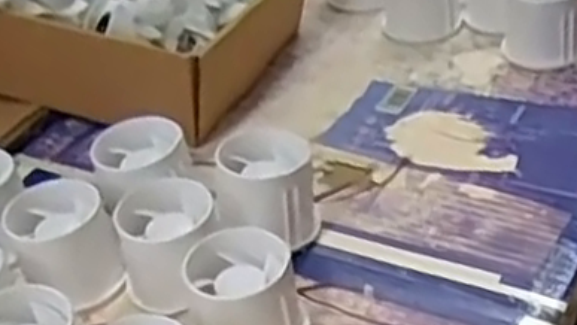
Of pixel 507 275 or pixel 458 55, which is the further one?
pixel 458 55

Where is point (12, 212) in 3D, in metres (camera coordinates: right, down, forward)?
(-0.145, 0.027, 0.535)

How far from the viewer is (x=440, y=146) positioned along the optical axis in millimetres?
604

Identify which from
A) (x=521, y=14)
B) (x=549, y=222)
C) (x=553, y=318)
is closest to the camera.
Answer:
(x=553, y=318)

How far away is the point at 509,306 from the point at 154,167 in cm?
20.5

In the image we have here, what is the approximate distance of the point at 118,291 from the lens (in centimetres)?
53.0

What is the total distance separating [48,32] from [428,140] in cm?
24.3

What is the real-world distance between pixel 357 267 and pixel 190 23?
0.756 ft

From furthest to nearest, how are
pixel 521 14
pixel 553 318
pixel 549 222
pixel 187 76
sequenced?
1. pixel 521 14
2. pixel 187 76
3. pixel 549 222
4. pixel 553 318

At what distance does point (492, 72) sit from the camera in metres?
0.673

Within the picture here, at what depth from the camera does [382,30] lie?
2.425ft

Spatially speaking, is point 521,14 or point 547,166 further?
point 521,14

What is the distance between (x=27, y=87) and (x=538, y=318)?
14.68 inches

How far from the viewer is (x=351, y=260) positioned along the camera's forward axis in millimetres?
531

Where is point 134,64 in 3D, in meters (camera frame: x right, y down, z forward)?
(-0.094, -0.060, 0.623)

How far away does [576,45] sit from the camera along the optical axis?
661 millimetres

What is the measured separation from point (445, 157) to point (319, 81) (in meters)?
0.137

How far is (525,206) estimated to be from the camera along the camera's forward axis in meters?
0.548

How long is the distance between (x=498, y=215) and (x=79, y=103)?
11.30 inches

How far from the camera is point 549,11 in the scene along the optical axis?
2.147 ft

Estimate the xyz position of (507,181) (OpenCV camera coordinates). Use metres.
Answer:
(0.127, 0.011, 0.570)

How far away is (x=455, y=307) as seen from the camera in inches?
19.40

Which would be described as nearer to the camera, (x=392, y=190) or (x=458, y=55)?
(x=392, y=190)
